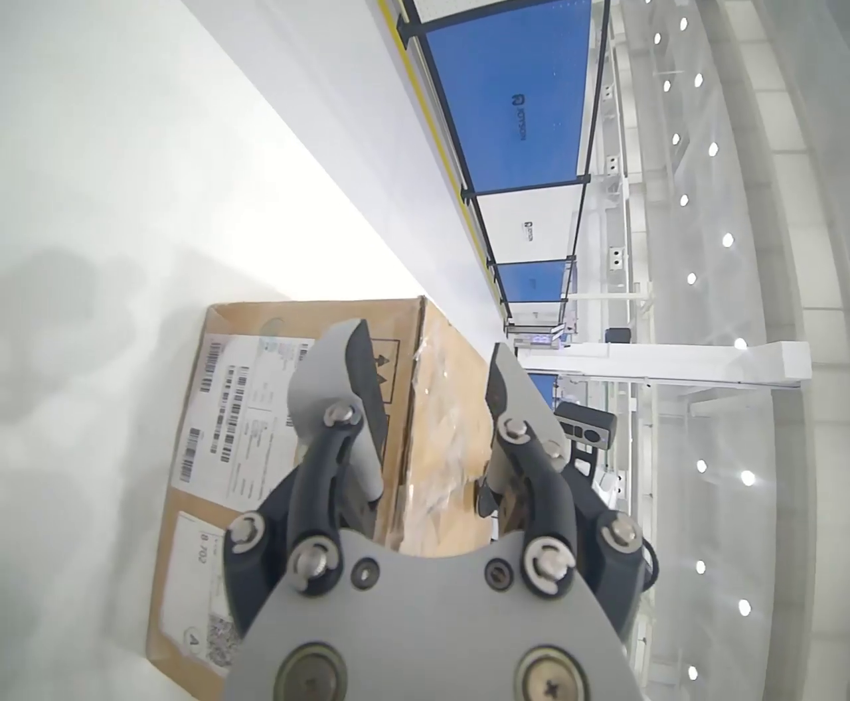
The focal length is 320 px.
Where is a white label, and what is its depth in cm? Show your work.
Position in the image: (237, 446)
Opposite edges: (224, 505), (262, 336)
Apparent size = sqrt((262 - 224)^2 + (505 - 336)^2) = 173 px
Physical size ≈ 10.0 cm
Depth = focal length * physical size / apparent size = 320 * 10.0 / 173 = 18.5 cm
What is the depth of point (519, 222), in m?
3.397
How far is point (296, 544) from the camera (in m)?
0.064
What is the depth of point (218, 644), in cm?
15.6
